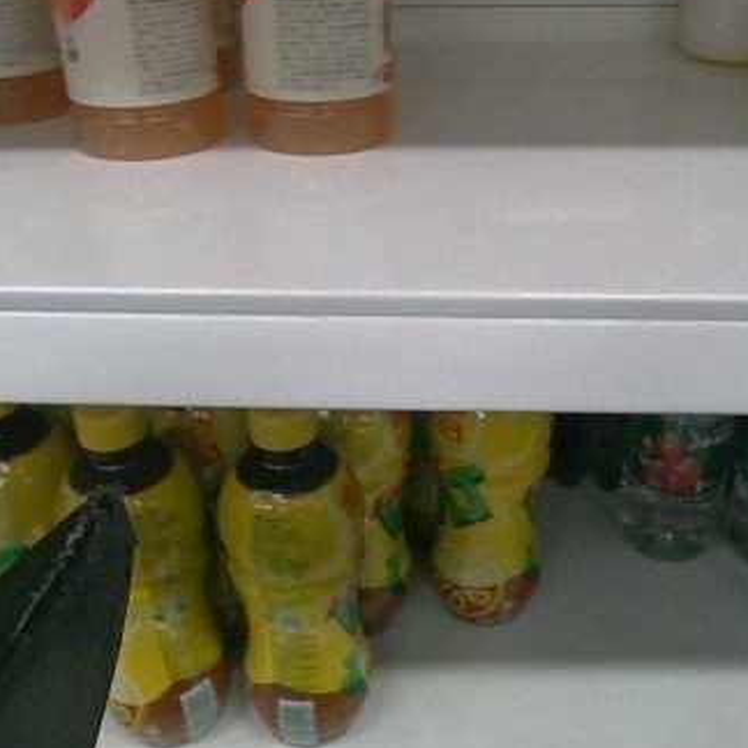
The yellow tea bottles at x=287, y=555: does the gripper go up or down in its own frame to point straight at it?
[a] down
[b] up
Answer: a
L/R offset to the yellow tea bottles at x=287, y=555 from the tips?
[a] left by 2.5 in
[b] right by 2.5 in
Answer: a
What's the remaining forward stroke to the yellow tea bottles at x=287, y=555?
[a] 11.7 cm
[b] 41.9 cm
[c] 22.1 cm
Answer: c
